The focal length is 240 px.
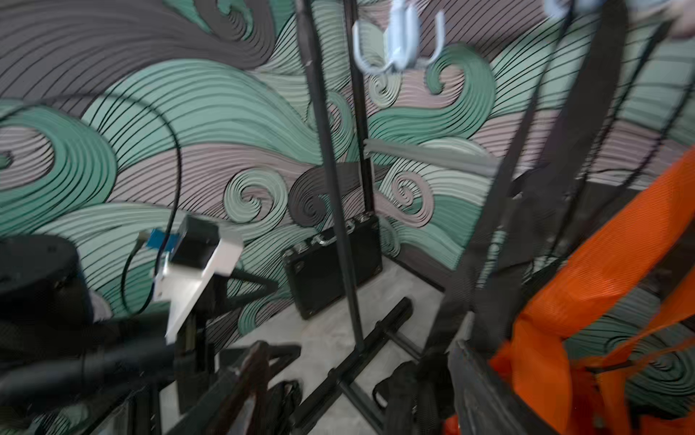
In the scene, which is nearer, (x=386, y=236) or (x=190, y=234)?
(x=190, y=234)

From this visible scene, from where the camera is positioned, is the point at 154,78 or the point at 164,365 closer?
the point at 164,365

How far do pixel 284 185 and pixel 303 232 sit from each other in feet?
0.535

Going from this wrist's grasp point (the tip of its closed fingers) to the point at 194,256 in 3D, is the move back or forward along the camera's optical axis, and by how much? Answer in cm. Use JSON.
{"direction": "forward", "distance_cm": 9.4}

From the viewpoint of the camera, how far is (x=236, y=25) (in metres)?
0.517

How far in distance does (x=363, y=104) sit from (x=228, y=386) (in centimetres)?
78.6

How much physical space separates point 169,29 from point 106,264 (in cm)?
44.9

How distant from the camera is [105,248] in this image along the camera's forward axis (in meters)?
0.490

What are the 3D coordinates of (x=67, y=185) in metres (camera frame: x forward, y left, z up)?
(0.431, 0.508, 0.049)

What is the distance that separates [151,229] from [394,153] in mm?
624

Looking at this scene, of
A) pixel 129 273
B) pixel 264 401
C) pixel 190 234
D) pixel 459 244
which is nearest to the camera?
pixel 264 401

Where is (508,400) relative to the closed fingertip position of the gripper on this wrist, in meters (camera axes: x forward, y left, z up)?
(-0.029, -0.041, 0.004)

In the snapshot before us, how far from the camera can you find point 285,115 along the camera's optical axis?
2.108 ft

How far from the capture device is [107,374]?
190 mm

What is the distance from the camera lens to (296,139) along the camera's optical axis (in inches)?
26.81

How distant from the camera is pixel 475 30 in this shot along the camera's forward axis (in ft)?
1.555

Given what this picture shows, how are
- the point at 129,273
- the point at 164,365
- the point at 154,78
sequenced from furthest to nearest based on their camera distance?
the point at 129,273
the point at 154,78
the point at 164,365

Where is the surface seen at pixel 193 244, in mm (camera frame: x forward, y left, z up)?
(187, 123, -21)

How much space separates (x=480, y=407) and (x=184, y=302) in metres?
0.212

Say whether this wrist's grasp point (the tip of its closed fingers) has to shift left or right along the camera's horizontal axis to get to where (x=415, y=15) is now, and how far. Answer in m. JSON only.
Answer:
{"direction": "right", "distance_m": 0.051}

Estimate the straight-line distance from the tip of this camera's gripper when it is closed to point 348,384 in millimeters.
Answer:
531

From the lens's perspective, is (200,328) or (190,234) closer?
(190,234)

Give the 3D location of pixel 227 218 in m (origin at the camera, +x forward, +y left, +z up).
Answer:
(0.626, 0.324, -0.008)

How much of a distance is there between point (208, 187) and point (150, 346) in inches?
17.50

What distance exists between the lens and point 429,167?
668mm

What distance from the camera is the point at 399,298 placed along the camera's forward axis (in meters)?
0.736

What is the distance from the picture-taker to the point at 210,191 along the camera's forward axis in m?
0.583
